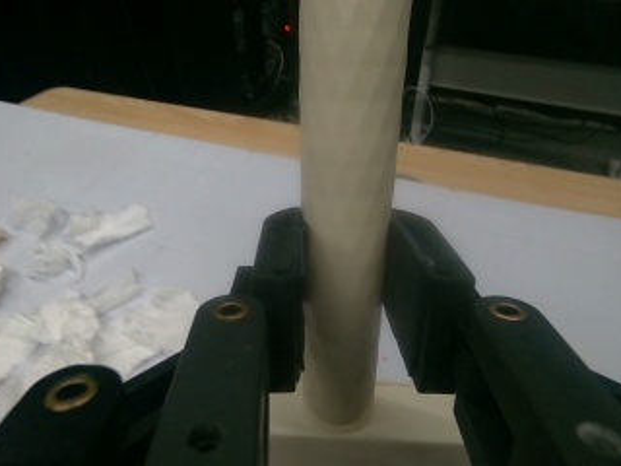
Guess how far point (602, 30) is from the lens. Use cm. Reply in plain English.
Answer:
I'd say 124.6 cm.
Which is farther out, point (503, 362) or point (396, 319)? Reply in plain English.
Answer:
That's point (396, 319).
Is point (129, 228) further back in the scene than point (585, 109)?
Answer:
no
